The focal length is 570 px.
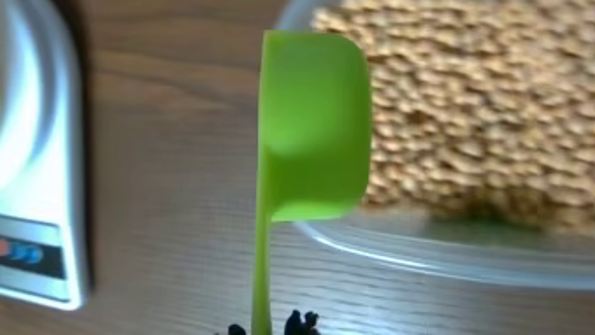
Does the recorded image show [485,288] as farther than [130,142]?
No

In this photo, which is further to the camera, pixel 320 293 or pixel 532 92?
pixel 320 293

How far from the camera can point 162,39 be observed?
327 millimetres

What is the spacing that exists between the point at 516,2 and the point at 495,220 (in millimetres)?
86

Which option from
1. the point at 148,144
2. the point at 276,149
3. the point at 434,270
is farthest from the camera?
the point at 148,144

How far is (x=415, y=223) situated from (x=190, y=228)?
151 mm

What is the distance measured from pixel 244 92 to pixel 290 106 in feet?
0.661

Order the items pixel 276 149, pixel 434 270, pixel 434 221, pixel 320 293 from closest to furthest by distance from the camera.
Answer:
pixel 276 149
pixel 434 270
pixel 434 221
pixel 320 293

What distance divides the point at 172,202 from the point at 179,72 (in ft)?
0.254

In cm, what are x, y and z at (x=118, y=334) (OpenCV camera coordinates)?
(-11.9, 11.0, 36.7)

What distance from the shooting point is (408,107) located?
23.6 centimetres

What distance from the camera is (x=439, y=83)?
232 millimetres

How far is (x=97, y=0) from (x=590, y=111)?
0.889 feet

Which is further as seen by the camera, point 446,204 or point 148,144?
point 148,144

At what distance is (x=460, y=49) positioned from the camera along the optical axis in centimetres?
22.9

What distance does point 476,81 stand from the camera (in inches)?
9.07

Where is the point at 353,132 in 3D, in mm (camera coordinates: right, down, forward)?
(11, -7, 119)

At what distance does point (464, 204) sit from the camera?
240 mm

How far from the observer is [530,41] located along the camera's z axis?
222mm

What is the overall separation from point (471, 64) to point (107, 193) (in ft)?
0.765

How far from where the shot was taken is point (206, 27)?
1.039ft

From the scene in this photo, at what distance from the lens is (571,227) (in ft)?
0.748

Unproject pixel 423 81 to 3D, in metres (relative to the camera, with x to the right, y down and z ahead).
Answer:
(0.050, -0.034, 0.233)
